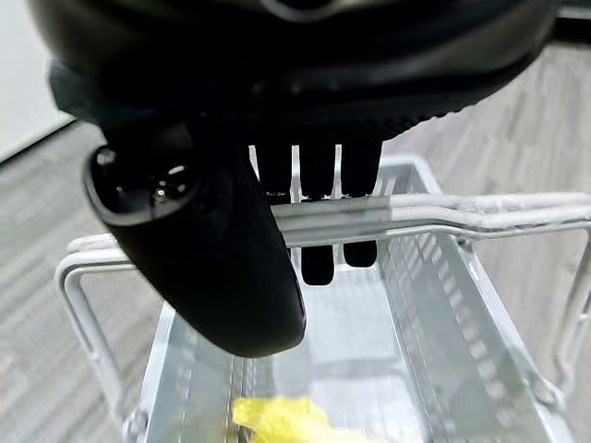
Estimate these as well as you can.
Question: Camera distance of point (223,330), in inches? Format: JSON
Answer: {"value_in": 3.0}

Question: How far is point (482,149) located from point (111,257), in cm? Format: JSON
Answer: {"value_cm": 124.8}

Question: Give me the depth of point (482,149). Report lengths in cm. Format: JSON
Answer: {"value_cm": 104.0}

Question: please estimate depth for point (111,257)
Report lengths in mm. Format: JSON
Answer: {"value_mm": 118}

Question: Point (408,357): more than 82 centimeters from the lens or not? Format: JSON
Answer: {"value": false}

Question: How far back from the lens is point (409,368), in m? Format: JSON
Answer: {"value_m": 0.384}

